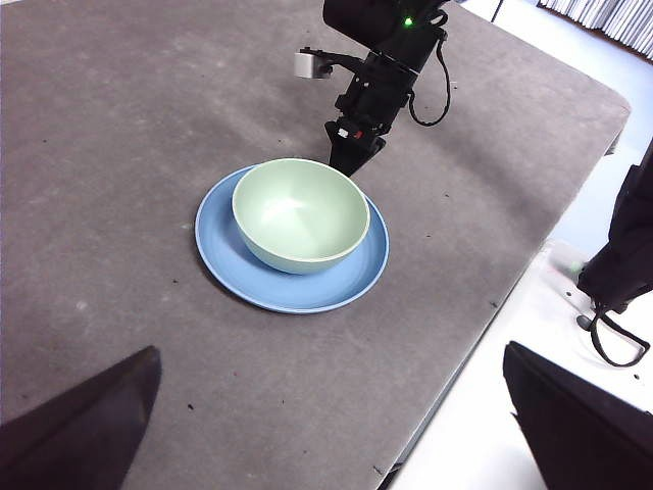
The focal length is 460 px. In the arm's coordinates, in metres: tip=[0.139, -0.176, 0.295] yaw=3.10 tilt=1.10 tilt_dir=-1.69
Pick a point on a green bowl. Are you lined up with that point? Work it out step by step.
Green bowl: at (302, 214)
Going straight down, the gripper lands: below the picture
Error right in the picture ≈ 0.002 m
Error up in the picture ≈ 0.313 m
Picture right, in the arm's axes = (cos(yaw), sin(yaw)) = (cos(3.10), sin(3.10)) = (-0.999, 0.042)
Picture up, in the arm's axes = (-sin(yaw), cos(yaw)) = (-0.042, -0.999)
Move = error right * picture right + error up * picture up = 0.002 * (-0.999, 0.042) + 0.313 * (-0.042, -0.999) = (-0.015, -0.313) m
Goal = tip + move = (0.139, -0.176) + (-0.015, -0.313) = (0.124, -0.489) m
Length of the move = sqrt((-0.015)^2 + (-0.313)^2) = 0.313 m
Lined up (within 0.02 m)? 0.313 >= 0.02, so no
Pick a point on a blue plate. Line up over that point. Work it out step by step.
Blue plate: at (272, 290)
Going straight down, the gripper lands: below the picture
Error right in the picture ≈ -0.022 m
Error up in the picture ≈ 0.210 m
Picture right, in the arm's axes = (cos(yaw), sin(yaw)) = (cos(3.10), sin(3.10)) = (-0.999, 0.042)
Picture up, in the arm's axes = (-sin(yaw), cos(yaw)) = (-0.042, -0.999)
Move = error right * picture right + error up * picture up = -0.022 * (-0.999, 0.042) + 0.210 * (-0.042, -0.999) = (0.013, -0.211) m
Goal = tip + move = (0.139, -0.176) + (0.013, -0.211) = (0.152, -0.387) m
Length of the move = sqrt(0.013^2 + (-0.211)^2) = 0.211 m
Lined up already (within 0.02 m)? 0.211 >= 0.02, so no
